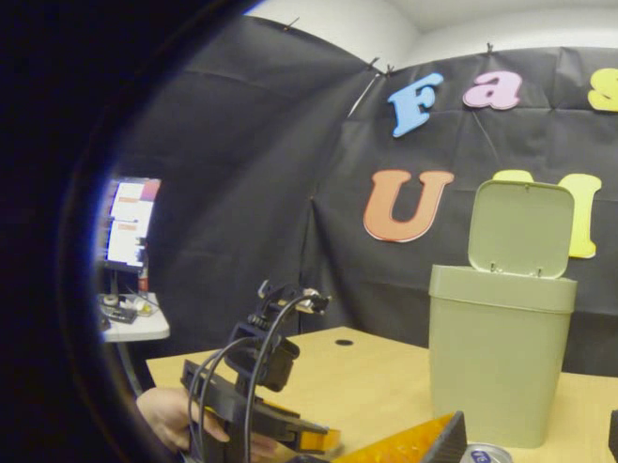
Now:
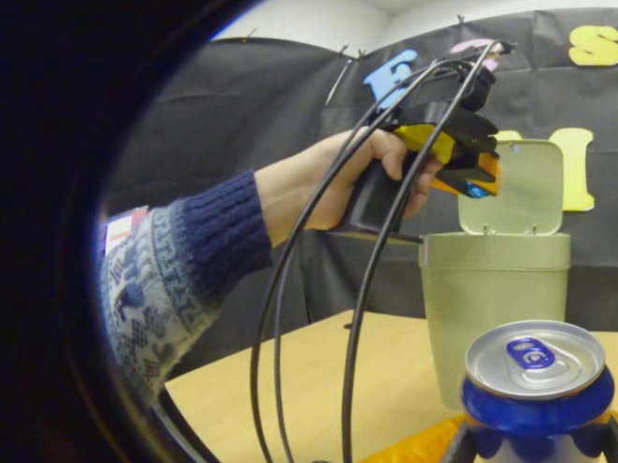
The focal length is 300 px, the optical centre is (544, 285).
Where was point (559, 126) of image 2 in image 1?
[570, 170]
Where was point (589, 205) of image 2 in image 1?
[591, 252]
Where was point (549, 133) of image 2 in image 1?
[560, 177]
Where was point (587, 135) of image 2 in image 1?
[596, 183]
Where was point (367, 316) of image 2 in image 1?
[361, 335]
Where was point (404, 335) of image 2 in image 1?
[396, 358]
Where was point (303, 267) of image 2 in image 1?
[302, 277]
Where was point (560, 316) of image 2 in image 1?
[558, 357]
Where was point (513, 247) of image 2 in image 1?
[518, 287]
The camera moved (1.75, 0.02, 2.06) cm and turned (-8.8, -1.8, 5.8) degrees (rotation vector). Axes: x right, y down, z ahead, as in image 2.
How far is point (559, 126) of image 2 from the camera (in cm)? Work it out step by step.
Same point in image 1: (570, 170)
Lens distortion: too large to triangulate
Depth by eye ≈ 80.3 cm
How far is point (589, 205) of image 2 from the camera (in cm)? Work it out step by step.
Same point in image 1: (591, 252)
Lens distortion: too large to triangulate
Depth by eye ≈ 82.2 cm
